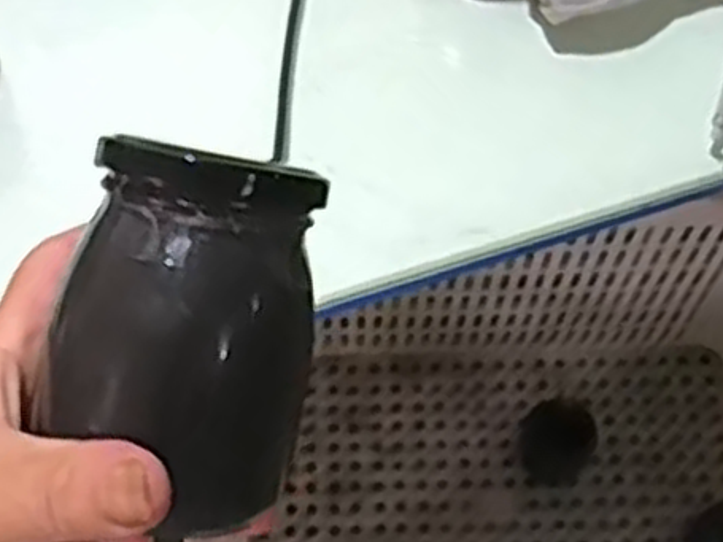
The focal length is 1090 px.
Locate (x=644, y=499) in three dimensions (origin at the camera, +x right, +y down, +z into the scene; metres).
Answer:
(0.274, 0.221, 1.074)

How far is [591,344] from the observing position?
3.718 feet

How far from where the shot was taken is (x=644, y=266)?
998 mm

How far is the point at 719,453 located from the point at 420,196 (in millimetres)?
692

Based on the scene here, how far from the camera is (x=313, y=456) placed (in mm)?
1093

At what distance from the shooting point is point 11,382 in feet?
0.907

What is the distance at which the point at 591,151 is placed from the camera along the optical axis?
1.767ft

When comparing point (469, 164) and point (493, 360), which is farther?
point (493, 360)

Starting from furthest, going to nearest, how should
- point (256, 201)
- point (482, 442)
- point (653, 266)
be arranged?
1. point (482, 442)
2. point (653, 266)
3. point (256, 201)

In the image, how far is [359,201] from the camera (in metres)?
0.525

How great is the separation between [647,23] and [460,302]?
0.492 m

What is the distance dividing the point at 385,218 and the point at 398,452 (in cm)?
61.1

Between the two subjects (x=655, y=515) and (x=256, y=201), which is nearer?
(x=256, y=201)

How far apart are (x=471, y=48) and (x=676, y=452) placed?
660 mm

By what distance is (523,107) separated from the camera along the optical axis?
55.6cm

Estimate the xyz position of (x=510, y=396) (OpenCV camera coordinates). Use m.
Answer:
(0.153, 0.128, 1.127)

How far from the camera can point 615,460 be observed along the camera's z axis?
3.588 feet

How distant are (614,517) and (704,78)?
0.614 meters

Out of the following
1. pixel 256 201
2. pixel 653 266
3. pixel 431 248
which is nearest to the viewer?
pixel 256 201

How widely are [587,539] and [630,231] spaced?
12.21 inches

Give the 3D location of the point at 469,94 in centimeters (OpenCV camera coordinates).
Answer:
(5.6, -9.1, 56.1)

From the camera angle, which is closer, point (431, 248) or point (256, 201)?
point (256, 201)

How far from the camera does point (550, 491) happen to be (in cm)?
108.4
